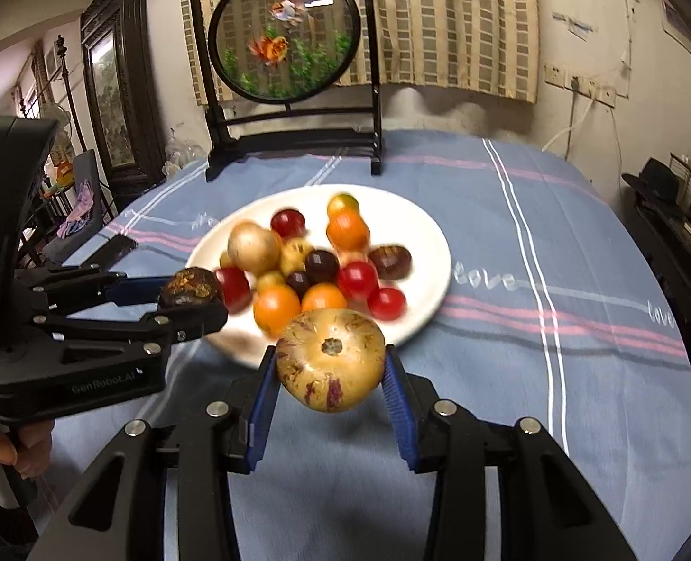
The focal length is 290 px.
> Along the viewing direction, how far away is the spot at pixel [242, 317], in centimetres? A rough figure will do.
Roughly 25 cm.
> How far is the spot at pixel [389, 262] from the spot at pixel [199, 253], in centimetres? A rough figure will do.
Somewhere around 20 cm.
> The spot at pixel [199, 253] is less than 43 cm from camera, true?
yep
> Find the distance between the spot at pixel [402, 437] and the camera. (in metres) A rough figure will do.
Depth: 0.08 m.
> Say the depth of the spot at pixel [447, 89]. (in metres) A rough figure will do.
Estimated at 0.88 m.
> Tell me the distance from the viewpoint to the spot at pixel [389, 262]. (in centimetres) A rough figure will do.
The camera is 26 cm from the spot at pixel [389, 262].
